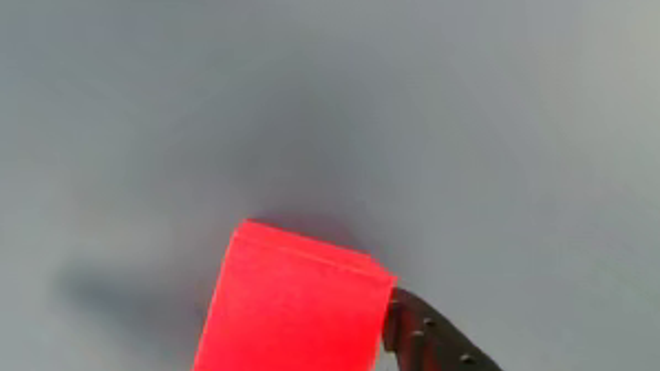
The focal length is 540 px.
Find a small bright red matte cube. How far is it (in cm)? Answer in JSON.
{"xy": [296, 310], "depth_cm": 11.5}
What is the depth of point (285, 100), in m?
0.15
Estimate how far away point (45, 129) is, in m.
0.15
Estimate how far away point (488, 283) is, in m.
0.15
